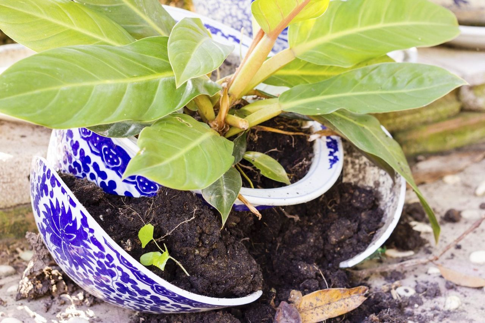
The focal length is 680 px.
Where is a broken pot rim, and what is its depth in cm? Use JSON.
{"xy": [136, 262], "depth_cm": 58.8}
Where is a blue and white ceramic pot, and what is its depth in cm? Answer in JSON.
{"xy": [109, 170], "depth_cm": 64.9}
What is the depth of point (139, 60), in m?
0.603
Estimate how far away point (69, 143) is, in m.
0.669
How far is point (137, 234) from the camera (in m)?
0.625
